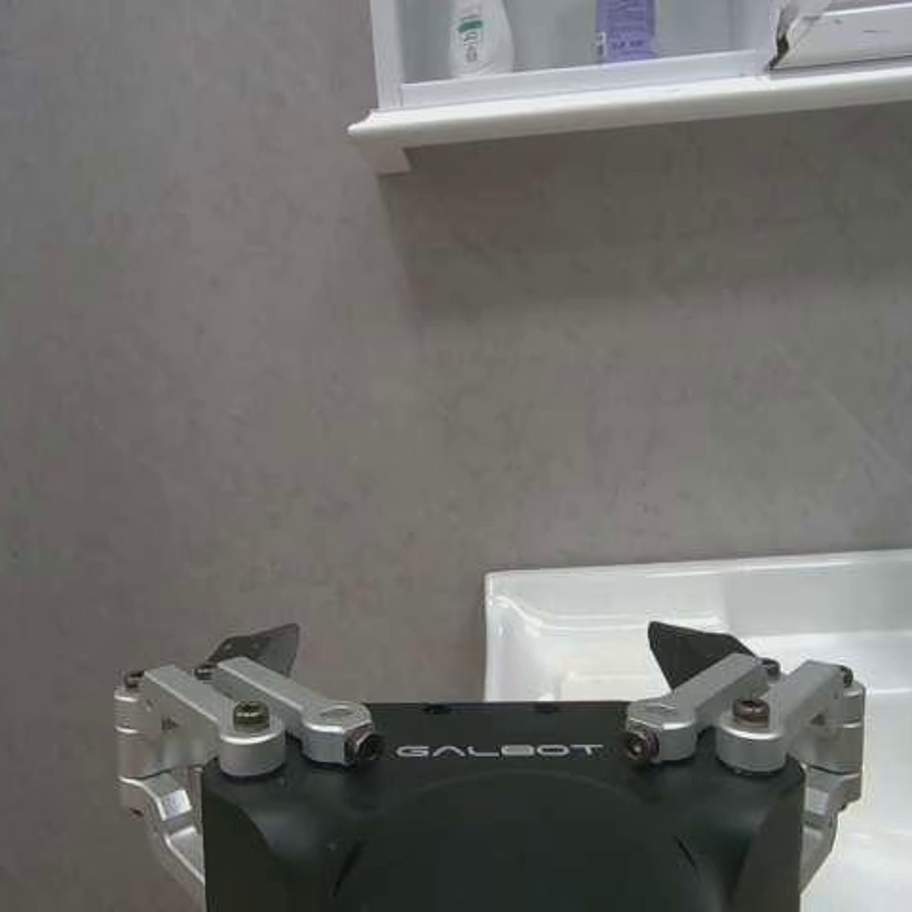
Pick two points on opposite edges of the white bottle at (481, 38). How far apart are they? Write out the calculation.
Real size ≈ 4.4 cm
Edges: (451, 38), (512, 38)
Size in pixels = 512 - 451 = 61 px
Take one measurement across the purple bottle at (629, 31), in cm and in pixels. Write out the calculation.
Real size ≈ 4.1 cm
Edges: (597, 31), (654, 31)
Size in pixels = 654 - 597 = 57 px
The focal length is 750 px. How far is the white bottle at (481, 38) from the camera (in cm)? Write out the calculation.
Distance = focal length * real size / size in pixels = 750 * 4.4 / 61 = 54.1 cm
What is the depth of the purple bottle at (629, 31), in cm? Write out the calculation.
Distance = focal length * real size / size in pixels = 750 * 4.1 / 57 = 53.9 cm
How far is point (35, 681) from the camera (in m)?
0.765
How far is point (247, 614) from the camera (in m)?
0.731
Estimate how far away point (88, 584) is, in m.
0.740
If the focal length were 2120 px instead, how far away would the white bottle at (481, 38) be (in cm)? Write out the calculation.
Distance = focal length * real size / size in pixels = 2120 * 4.4 / 61 = 152.9 cm
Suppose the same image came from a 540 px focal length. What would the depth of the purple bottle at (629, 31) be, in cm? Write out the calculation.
Distance = focal length * real size / size in pixels = 540 * 4.1 / 57 = 38.8 cm
